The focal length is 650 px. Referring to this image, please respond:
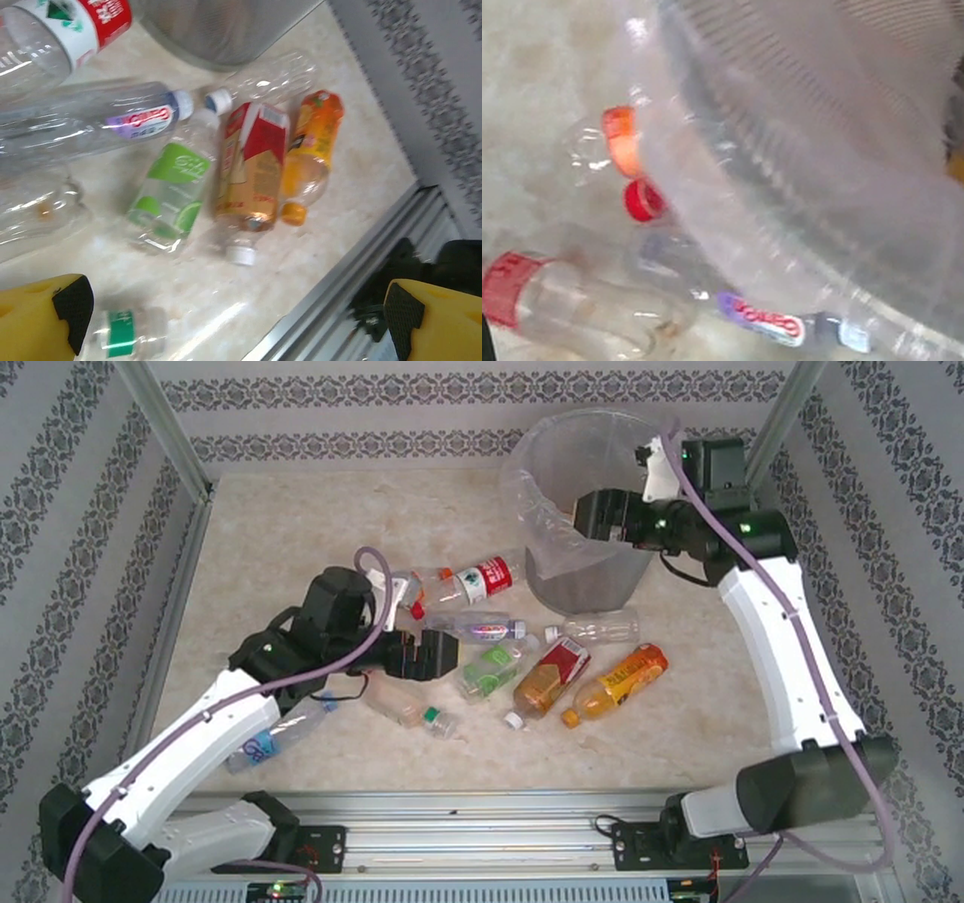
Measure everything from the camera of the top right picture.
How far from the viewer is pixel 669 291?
0.480m

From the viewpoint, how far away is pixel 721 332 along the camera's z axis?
464mm

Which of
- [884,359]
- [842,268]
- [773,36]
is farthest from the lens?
[884,359]

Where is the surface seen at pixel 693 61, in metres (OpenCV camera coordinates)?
(-0.007, -0.030, 0.161)

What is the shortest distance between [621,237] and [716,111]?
1.281 ft

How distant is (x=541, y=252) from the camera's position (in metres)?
0.577

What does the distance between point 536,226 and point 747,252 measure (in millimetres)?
474

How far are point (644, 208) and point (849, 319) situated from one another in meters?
0.351

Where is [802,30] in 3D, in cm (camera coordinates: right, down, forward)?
(2.9, -5.4, 22.5)

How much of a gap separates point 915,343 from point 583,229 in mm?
461

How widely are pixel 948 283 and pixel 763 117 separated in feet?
0.195

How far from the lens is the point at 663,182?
0.169 m

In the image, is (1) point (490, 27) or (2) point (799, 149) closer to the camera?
(2) point (799, 149)

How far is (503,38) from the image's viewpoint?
687mm

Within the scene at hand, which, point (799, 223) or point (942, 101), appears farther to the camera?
point (942, 101)

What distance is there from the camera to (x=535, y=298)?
1.613ft

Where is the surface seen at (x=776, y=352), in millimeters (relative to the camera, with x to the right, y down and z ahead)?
(36, 112, 438)

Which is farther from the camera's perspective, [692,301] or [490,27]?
[490,27]

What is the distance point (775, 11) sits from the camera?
20.7cm

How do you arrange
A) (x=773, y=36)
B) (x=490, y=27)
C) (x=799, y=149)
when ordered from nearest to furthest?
(x=799, y=149)
(x=773, y=36)
(x=490, y=27)

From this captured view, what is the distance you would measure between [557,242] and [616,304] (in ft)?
0.293

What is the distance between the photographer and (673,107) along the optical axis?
0.159m

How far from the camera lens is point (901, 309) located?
0.405ft
